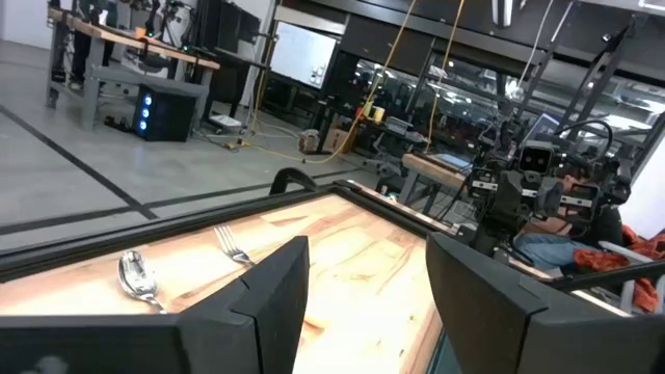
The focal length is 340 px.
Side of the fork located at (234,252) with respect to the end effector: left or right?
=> left
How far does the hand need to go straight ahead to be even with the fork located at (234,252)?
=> around 299 mm
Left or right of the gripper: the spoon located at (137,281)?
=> left
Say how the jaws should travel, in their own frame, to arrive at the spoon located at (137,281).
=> left 210 mm, down 144 mm, forward 187 mm
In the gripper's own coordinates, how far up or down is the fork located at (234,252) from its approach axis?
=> down 178 mm
